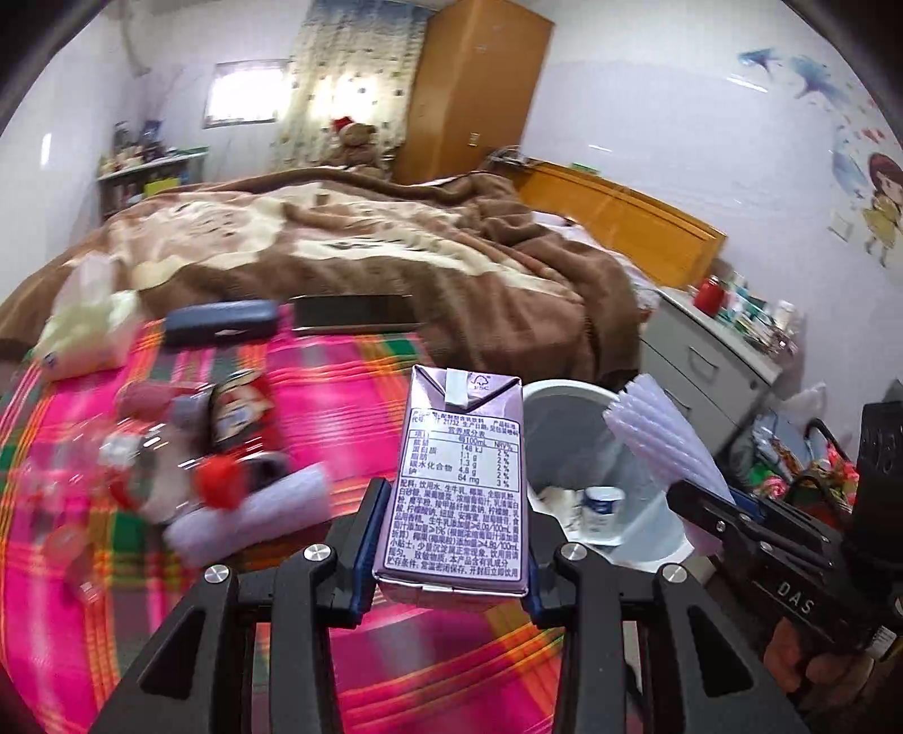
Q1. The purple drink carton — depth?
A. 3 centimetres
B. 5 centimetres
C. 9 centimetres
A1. C

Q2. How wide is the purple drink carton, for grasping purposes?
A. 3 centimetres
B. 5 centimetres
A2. A

